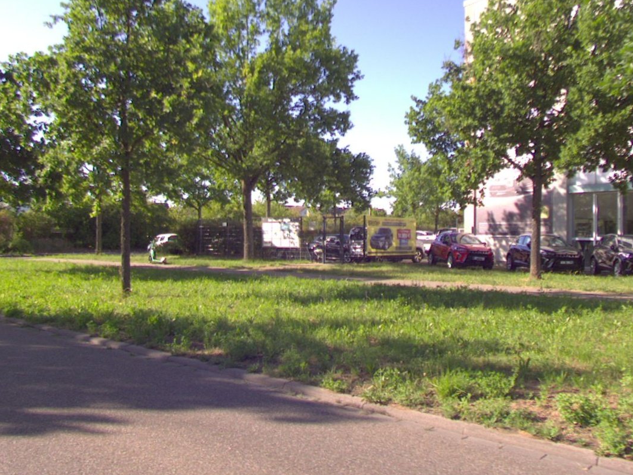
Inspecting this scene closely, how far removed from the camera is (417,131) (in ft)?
62.1

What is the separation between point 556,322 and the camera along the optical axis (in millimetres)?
9579

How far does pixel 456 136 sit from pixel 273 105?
27.4ft

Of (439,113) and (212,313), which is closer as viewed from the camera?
(212,313)

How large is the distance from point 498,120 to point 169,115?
9027mm

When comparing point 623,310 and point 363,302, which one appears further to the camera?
point 363,302

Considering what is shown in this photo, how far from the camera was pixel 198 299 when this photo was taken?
13742 millimetres

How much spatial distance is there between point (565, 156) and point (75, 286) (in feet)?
48.1

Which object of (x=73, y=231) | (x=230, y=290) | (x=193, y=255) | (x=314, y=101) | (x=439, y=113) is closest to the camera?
(x=230, y=290)

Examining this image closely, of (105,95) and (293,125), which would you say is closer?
(105,95)

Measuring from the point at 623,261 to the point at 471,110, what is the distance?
854 cm

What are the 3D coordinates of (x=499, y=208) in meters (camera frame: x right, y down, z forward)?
(8.89, -1.37, 29.11)

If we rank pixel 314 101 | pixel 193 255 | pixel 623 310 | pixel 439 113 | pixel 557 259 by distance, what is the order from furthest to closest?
pixel 193 255 > pixel 314 101 > pixel 557 259 > pixel 439 113 > pixel 623 310

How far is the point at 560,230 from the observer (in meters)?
26.4

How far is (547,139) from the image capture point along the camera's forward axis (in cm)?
1663

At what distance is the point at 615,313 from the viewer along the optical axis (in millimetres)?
10647

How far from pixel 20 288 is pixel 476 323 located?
41.3ft

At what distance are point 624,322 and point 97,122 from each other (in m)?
10.3

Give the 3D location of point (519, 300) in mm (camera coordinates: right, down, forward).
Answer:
(4266, 1267, 12640)

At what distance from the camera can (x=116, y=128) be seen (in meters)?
14.4

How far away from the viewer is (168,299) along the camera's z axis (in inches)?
551

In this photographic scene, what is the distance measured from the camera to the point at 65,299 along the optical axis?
13.9 metres

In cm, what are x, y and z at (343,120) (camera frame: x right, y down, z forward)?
(113, -480, 2512)
